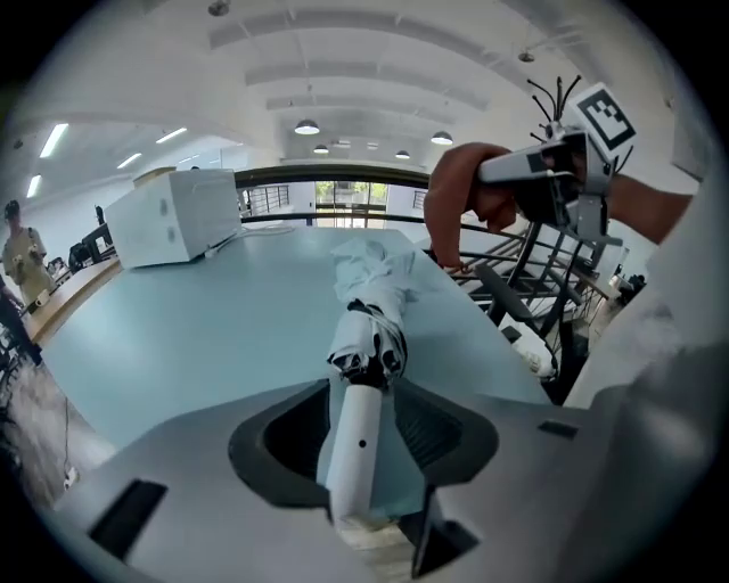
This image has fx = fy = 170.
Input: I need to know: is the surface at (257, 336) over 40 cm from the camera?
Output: No
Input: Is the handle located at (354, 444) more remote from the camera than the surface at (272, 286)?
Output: No
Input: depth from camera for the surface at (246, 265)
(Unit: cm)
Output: I'd say 36.8 cm.
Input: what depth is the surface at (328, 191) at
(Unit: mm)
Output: I'd estimate 5599 mm.
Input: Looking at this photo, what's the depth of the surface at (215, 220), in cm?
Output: About 42.1 cm.
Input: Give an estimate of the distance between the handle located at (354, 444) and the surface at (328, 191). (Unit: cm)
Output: Approximately 678.0 cm.
